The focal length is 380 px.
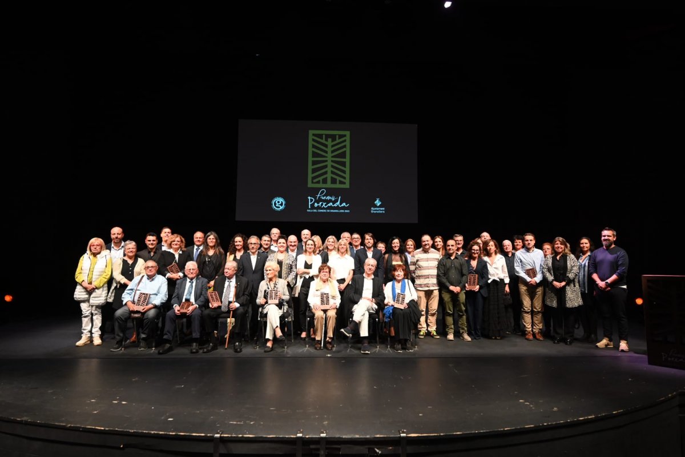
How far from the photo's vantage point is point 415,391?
3.03 metres

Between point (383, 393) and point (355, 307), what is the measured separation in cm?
163

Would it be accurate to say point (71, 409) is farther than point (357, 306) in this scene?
No

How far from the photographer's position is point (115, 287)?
470 centimetres

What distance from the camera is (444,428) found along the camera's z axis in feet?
7.66

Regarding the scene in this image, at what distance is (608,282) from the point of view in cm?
451

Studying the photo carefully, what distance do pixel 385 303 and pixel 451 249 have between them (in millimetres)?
1223

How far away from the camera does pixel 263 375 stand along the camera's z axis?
11.3 feet

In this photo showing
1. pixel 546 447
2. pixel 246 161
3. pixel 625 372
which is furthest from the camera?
pixel 246 161

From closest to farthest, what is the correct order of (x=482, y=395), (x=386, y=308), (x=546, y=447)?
(x=546, y=447) < (x=482, y=395) < (x=386, y=308)

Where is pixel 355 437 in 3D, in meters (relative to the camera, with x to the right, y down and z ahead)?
(0.07, 1.22, 2.21)

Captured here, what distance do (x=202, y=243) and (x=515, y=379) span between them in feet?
13.5

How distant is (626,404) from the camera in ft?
9.05

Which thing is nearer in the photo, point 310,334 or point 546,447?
point 546,447

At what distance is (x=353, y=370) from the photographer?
3.62 m

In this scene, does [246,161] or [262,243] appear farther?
[246,161]

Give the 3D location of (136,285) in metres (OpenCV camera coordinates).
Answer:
(-2.45, 0.68, 4.52)

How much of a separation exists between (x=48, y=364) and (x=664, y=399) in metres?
5.32

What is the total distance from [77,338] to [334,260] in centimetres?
342

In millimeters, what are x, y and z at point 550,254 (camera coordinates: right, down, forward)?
(2843, 355, 5188)

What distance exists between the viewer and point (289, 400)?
280 cm

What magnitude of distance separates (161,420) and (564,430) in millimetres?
2589

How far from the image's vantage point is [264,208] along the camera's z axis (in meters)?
6.70
